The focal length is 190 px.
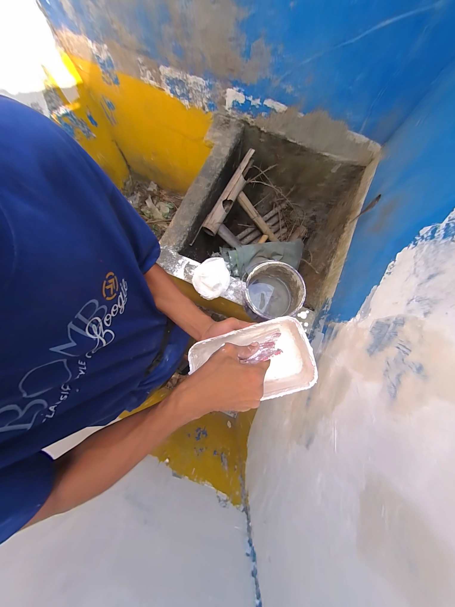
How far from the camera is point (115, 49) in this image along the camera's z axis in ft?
2.913

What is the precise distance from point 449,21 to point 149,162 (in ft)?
4.833

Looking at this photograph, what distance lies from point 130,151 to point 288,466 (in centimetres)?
192.5

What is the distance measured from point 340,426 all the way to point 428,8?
1111 mm

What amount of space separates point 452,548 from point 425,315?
0.930 feet

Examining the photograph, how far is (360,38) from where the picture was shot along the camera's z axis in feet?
2.021

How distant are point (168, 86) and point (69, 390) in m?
1.358

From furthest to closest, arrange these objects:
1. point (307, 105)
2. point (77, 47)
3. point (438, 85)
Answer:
point (77, 47) > point (307, 105) > point (438, 85)

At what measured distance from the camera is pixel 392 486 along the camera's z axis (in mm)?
269

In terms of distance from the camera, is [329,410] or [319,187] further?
[319,187]

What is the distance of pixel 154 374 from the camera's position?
521 millimetres

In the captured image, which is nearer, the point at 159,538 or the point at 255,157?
the point at 159,538

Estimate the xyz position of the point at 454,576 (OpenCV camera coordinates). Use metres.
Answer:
(0.222, 0.267, 0.190)

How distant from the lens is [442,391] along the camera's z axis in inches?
10.12

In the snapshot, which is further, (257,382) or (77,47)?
(77,47)

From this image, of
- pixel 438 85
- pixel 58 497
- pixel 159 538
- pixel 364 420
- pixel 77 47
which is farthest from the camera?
pixel 77 47

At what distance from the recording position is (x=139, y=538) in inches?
17.59

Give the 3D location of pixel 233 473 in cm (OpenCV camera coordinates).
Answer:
(2.4, 69.6, 79.7)

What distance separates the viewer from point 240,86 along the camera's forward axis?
2.752 ft

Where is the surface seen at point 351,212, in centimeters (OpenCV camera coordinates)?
(54.7, -40.2, 86.0)

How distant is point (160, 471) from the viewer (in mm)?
646

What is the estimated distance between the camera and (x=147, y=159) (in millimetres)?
1379

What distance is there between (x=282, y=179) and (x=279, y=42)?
0.523 m
